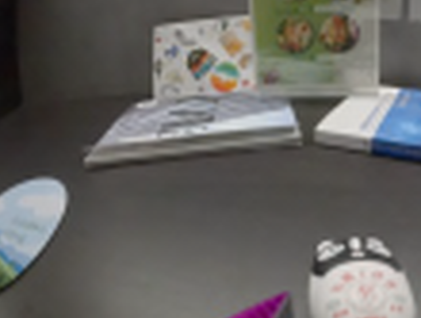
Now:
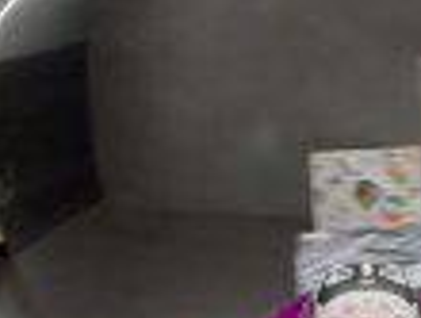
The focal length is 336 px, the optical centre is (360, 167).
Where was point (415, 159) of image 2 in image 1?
[248, 27]
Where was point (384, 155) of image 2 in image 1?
[219, 24]
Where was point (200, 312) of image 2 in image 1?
[34, 167]
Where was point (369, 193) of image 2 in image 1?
[202, 62]
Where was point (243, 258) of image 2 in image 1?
[85, 127]
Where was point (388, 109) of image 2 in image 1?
out of view
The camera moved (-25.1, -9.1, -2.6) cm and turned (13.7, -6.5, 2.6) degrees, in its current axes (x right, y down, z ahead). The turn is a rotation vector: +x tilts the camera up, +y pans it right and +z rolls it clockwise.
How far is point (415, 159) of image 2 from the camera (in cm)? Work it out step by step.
Match in image 1: (248, 27)
Lens distortion: too large to triangulate
Estimated depth ≈ 64.5 cm
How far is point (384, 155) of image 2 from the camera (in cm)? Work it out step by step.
Match in image 1: (219, 24)
Lens distortion: too large to triangulate
Estimated depth ≈ 64.1 cm
